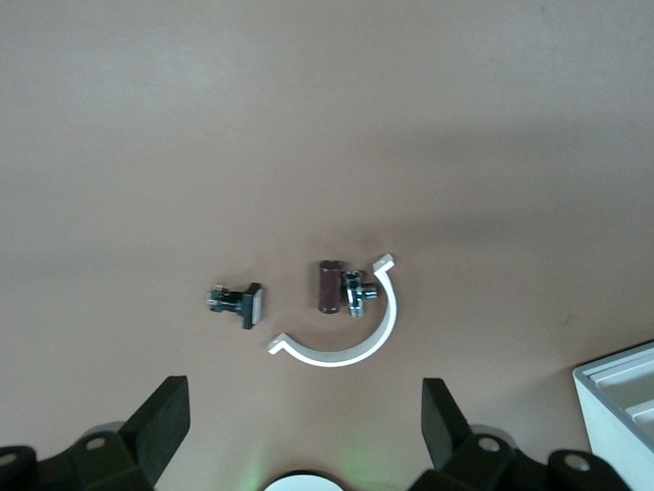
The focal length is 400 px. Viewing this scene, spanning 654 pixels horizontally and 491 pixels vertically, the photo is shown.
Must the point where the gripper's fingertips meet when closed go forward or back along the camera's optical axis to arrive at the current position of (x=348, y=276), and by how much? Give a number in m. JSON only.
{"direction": "forward", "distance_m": 0.324}

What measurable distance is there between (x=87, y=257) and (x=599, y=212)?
0.63 m

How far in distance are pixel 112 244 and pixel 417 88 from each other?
39.9 cm

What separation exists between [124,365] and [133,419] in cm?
48.8

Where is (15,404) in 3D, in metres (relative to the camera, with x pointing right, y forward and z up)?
(-0.443, 0.554, -0.218)

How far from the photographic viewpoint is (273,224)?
47.5 cm

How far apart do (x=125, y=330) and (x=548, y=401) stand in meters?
0.61

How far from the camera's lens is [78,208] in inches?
18.13

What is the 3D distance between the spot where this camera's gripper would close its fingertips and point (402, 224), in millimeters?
344

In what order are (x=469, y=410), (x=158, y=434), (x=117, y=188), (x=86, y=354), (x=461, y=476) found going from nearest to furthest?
1. (x=461, y=476)
2. (x=158, y=434)
3. (x=117, y=188)
4. (x=86, y=354)
5. (x=469, y=410)

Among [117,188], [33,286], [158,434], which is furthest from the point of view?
[33,286]

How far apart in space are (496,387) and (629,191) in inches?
12.29

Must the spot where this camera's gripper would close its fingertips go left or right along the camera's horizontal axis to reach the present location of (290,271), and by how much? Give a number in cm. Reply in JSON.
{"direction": "left", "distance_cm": 3.9}

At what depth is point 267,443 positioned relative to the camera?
59.3 centimetres

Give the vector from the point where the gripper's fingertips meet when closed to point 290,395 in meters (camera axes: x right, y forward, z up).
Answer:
(-0.046, 0.399, -0.145)

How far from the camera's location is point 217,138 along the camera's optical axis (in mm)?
439

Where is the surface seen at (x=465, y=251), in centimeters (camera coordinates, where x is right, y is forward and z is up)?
(17.0, 49.6, -0.2)

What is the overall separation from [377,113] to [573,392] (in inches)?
19.62

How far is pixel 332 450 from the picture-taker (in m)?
0.60

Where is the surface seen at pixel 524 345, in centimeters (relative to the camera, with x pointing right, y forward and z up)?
(27.1, 54.9, -13.3)

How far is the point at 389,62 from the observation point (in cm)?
41.7

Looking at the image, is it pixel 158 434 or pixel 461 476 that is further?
pixel 158 434

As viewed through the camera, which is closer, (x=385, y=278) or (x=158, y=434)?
(x=158, y=434)

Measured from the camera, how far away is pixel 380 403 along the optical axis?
0.57 m

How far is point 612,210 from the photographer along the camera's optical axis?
48.4 centimetres

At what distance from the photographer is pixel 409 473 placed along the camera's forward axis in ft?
2.06

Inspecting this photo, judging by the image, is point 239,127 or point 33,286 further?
point 33,286
